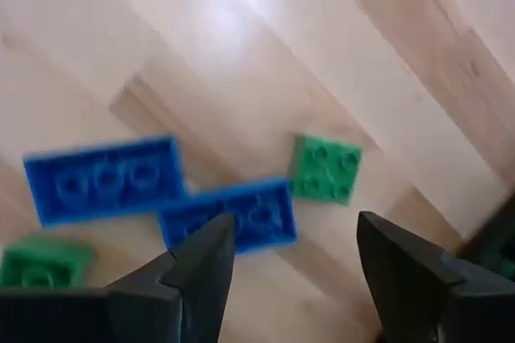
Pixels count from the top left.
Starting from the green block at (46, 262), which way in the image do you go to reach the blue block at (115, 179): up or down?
up
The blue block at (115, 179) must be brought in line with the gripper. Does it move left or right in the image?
right
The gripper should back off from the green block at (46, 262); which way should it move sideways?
right
